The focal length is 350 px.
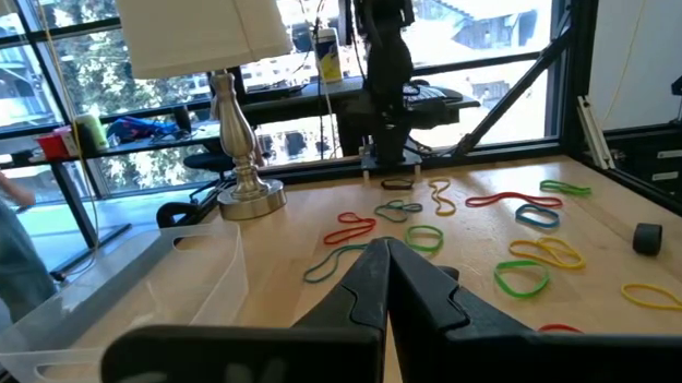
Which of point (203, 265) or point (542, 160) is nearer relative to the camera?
point (203, 265)

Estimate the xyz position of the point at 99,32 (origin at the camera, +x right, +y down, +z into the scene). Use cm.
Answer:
(-209.2, -138.2, 307.1)

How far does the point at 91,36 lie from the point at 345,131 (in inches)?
124.73

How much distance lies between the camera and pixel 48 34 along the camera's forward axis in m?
2.995

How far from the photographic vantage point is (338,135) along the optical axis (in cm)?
114.7

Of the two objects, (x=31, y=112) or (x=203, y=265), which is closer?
(x=203, y=265)

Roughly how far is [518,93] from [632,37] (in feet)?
8.716

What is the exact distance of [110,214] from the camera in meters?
3.462

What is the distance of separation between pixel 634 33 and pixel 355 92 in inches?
102.01

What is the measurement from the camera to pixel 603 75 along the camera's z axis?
2.634m

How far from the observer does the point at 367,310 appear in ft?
0.208

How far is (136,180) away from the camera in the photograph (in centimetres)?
365.4

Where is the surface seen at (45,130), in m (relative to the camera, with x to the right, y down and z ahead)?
(-2.882, -0.596, 3.443)

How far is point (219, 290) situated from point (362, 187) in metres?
0.397

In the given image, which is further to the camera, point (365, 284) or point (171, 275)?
point (171, 275)

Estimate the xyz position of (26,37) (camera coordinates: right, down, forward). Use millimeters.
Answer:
(-2749, -1346, 3110)

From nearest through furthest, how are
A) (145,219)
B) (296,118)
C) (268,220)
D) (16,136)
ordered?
(268,220), (296,118), (145,219), (16,136)

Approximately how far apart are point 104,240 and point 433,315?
3.457 metres

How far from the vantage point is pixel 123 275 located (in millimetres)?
455

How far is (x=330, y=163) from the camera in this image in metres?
0.821

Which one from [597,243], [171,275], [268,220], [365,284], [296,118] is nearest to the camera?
[365,284]

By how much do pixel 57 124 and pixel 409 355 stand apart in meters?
4.403

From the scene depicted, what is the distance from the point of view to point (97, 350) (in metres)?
0.256
